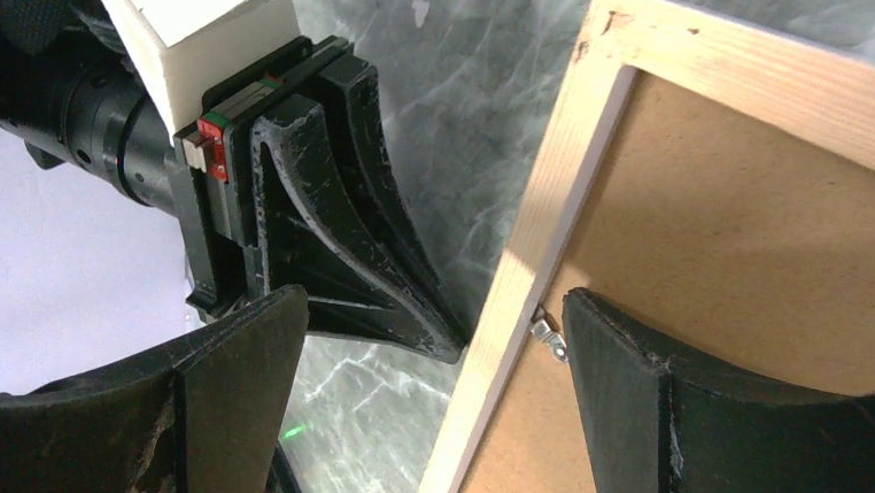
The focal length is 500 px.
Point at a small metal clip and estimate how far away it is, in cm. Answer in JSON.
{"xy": [544, 333], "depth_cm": 16.7}
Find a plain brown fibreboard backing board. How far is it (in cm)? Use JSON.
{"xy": [748, 240], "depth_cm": 11.4}
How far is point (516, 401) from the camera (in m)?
0.184
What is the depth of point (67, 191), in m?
0.512
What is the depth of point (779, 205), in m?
0.108
